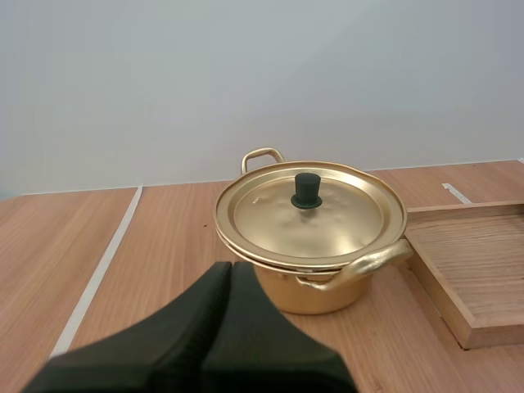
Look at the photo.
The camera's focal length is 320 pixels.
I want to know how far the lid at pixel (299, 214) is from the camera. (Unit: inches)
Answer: 10.6in
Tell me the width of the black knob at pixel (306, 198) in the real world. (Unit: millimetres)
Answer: 20mm
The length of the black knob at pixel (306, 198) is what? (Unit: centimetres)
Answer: 3.1cm
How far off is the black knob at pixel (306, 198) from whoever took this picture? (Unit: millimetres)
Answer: 276mm
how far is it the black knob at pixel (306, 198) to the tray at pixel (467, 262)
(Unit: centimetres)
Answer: 17.7cm
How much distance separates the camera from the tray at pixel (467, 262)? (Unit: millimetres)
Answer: 309mm
